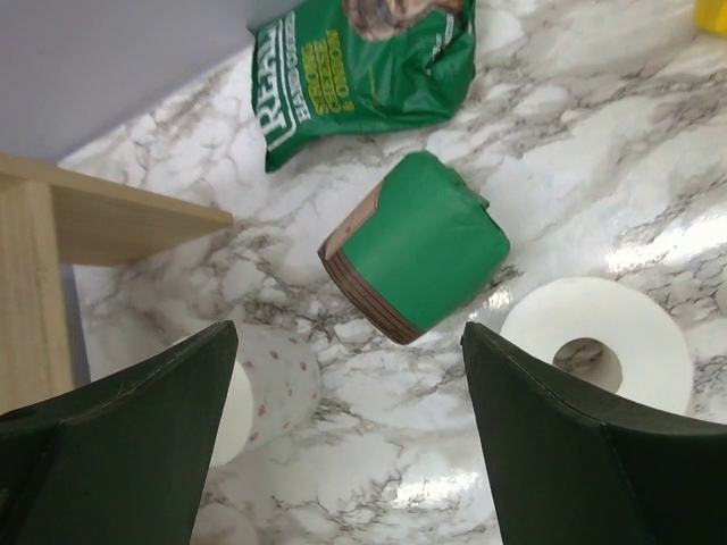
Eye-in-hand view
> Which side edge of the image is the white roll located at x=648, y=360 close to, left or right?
Right.
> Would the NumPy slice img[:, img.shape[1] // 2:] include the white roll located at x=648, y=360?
Yes.
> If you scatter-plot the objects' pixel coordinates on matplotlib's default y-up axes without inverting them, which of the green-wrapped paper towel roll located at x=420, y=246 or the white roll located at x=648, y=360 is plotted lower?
The green-wrapped paper towel roll.
